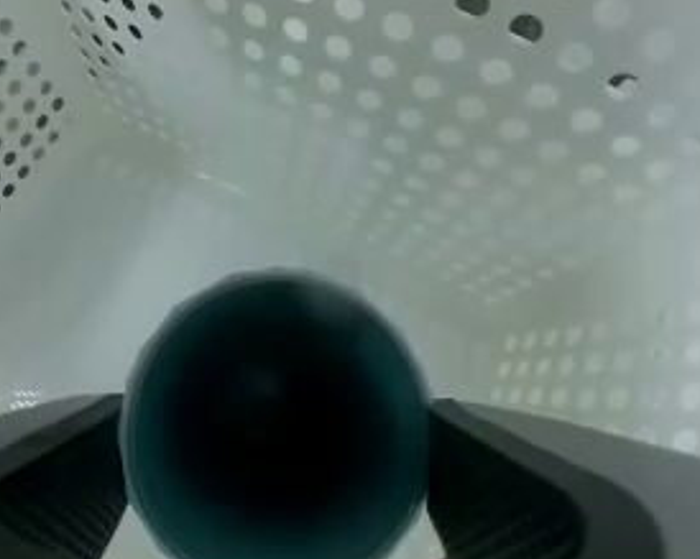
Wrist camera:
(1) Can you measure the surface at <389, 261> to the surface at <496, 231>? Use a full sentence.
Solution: The estimated distance from the surface at <496, 231> to the surface at <389, 261> is 2.9 in.
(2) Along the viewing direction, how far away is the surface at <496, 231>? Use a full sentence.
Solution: Along the camera's viewing axis, the surface at <496, 231> is 6.5 in out.
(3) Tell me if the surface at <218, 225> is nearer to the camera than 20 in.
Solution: yes
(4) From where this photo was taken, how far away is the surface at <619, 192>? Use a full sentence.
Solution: The surface at <619, 192> appears at a camera distance of 4.8 in.
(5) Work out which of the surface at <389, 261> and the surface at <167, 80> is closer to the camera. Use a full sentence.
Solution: Comparing the surface at <389, 261> with the surface at <167, 80>, the nearer to the camera is the surface at <167, 80>.
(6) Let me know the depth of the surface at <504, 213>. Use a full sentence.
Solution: The estimated depth of the surface at <504, 213> from the camera is 6.0 in.
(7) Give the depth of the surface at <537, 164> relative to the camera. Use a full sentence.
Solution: Relative to the camera, the surface at <537, 164> sits at a depth of 4.9 in.
